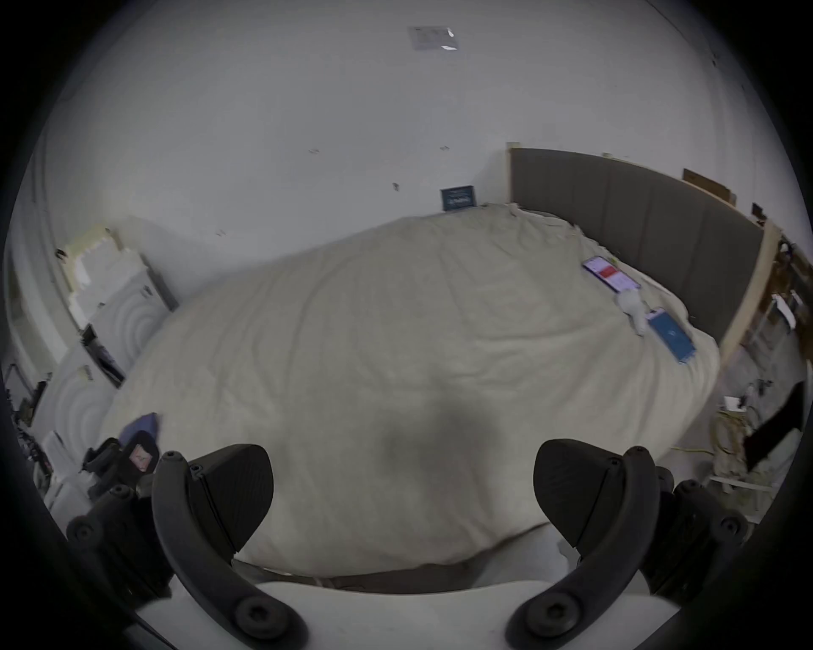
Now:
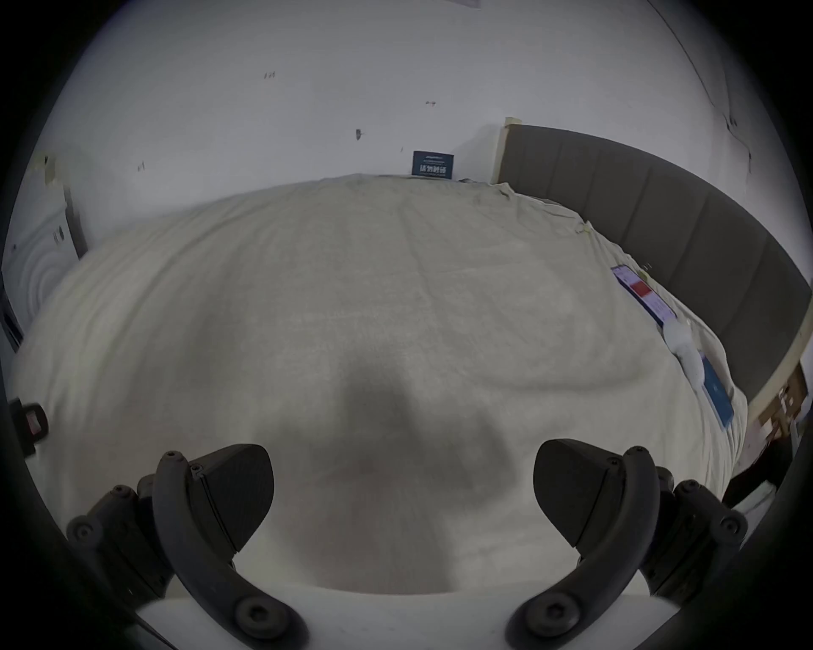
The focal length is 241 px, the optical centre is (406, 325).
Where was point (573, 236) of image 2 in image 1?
[561, 242]
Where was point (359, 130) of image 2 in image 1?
[396, 184]
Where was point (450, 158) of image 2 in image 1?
[470, 188]
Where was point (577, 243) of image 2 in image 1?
[561, 248]
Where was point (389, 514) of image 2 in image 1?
[445, 380]
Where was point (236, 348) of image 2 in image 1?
[377, 339]
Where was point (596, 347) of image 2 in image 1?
[548, 317]
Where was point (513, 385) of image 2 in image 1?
[493, 338]
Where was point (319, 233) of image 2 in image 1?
[396, 278]
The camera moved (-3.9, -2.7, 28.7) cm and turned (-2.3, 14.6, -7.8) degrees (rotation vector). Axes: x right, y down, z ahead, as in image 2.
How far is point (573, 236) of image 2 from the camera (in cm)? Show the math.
Same point in image 1: (561, 242)
Lens distortion: too large to triangulate
Depth by eye ≈ 44.5 cm
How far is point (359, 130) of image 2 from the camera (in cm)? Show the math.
Same point in image 1: (396, 184)
Lens distortion: too large to triangulate
Depth by eye ≈ 69.3 cm
